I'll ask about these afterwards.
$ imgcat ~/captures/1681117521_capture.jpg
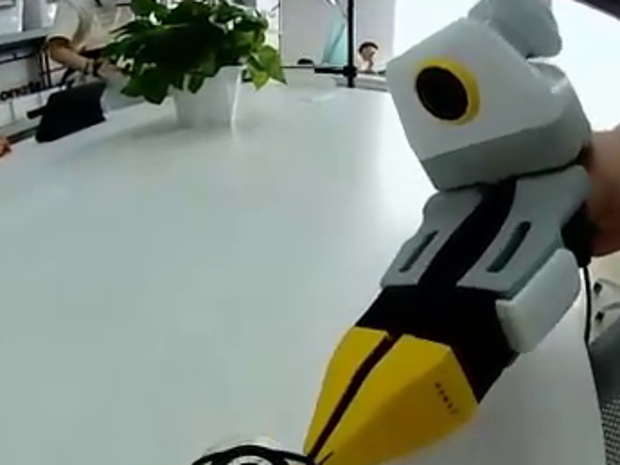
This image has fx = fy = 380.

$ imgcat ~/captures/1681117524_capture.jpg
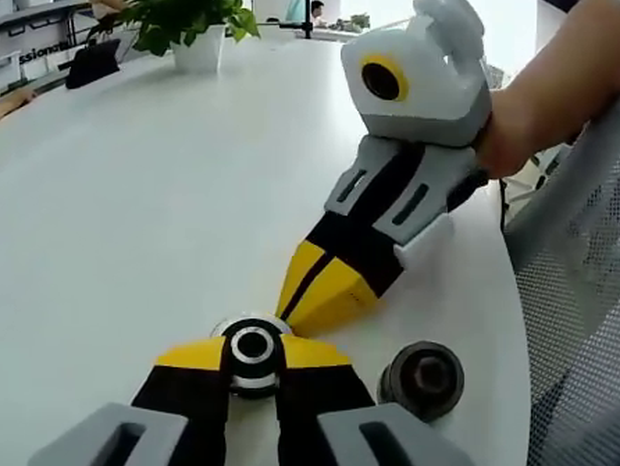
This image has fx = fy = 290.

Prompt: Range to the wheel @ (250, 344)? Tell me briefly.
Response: Maybe 12.5 centimetres.

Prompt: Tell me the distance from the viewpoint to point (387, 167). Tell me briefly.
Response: Roughly 16.2 centimetres.

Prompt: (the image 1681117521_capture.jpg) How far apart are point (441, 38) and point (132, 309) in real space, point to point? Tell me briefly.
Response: Estimated: 22.1 centimetres.

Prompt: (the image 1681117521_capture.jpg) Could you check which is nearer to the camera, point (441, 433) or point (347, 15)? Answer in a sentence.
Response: Point (441, 433) is closest.

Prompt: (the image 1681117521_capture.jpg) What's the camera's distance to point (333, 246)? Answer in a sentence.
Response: Point (333, 246) sits about 30.1 centimetres away.

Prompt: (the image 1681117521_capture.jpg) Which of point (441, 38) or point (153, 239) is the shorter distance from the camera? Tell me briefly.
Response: Looks like point (441, 38).

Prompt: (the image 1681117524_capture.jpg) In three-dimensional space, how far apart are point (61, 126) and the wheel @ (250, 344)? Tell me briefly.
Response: Best guess: 53.8 centimetres.

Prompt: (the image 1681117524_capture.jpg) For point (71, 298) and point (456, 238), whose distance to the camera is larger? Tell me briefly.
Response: Point (456, 238).

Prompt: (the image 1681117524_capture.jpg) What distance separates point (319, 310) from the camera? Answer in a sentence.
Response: The camera is 13.5 centimetres from point (319, 310).

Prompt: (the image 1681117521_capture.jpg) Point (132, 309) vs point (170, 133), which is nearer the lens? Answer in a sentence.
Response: Point (132, 309) is nearer the lens.

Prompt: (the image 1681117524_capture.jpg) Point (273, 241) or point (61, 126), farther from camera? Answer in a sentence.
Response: That would be point (61, 126).

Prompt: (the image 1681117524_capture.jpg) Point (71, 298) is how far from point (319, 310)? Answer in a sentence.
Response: The distance is about 15.6 centimetres.

